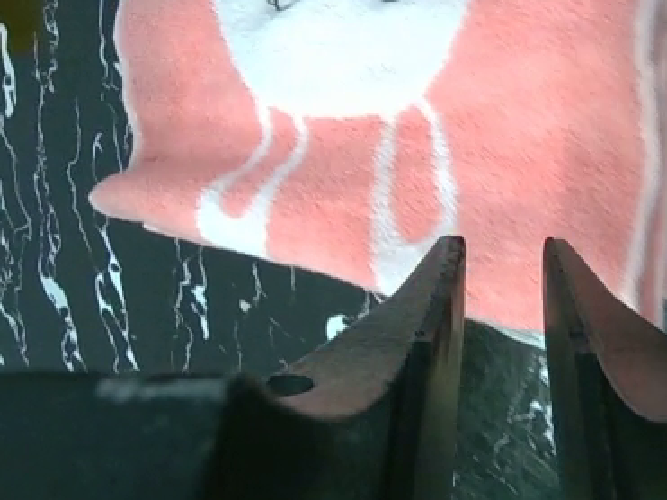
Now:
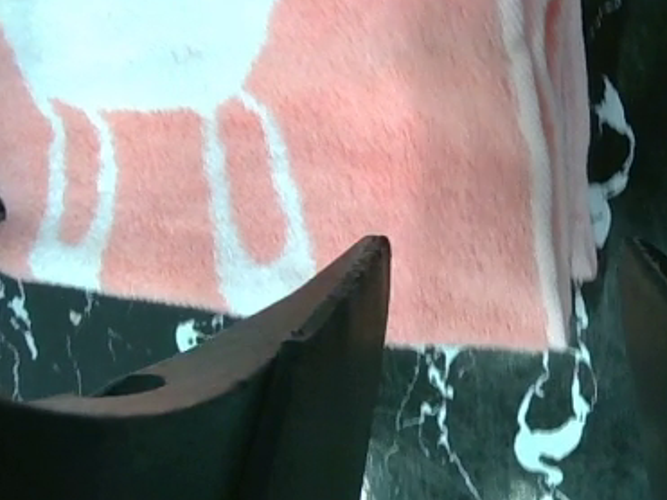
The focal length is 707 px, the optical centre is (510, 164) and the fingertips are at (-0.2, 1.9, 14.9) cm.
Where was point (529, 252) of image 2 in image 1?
[628, 245]
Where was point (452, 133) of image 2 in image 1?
[584, 141]
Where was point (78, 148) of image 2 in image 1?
[278, 148]
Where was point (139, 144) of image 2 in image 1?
[327, 143]
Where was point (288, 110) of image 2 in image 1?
[455, 119]
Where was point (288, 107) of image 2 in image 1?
[456, 116]
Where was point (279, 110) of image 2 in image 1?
[448, 119]
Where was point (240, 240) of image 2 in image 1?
[395, 222]
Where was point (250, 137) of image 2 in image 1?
[420, 139]
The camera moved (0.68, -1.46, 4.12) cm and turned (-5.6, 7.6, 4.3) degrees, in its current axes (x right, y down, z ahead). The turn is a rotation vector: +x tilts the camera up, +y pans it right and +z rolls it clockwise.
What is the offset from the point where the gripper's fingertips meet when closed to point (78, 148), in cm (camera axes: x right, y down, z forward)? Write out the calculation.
In image 1: (278, 148)
Lens distortion: small
With the camera's turn undone = (278, 148) rotated by (5.6, -7.6, -4.3) degrees = (164, 98)
Shift in x = 164 - 78 = 86 px
Pixels from centre = 164 - 510 = -346 px
Depth = (focal length · move right - pixels from centre · move ahead) / shift = (707 · 0.68 - (-346) · 4.12) / 86 = (480.76 - (-1425.52)) / 86 = 1906.28 / 86 = 22.2 cm
Right of the camera ≈ -13.8 cm
Down from the camera ≈ -0.5 cm
Offset = (right, down, depth) - fingertips = (-13.8, -0.5, 22.2) - (-0.2, 1.9, 14.9) = (-13.6, -2.4, 7.3) cm
Would closing now pinch that exact spot? no
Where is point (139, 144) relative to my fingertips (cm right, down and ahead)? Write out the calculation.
In image 1: (327, 143)
Lens distortion: small
With the camera's turn undone = (327, 143) rotated by (5.6, -7.6, -4.3) degrees = (217, 89)
Shift in x = 217 - 139 = 78 px
Pixels from centre = 217 - 510 = -293 px
Depth = (focal length · move right - pixels from centre · move ahead) / shift = (707 · 0.68 - (-293) · 4.12) / 78 = (480.76 - (-1207.16)) / 78 = 1687.92 / 78 = 21.6 cm
Right of the camera = (x - centre x) · depth / focal length = (139 - 510) · 21.6 / 707 = -11.3 cm
Down from the camera = (y - centre y) · depth / focal length = (144 - 164) · 21.6 / 707 = -0.6 cm
Offset = (right, down, depth) - fingertips = (-11.3, -0.6, 21.6) - (-0.2, 1.9, 14.9) = (-11.1, -2.5, 6.7) cm
Would closing now pinch that exact spot? no
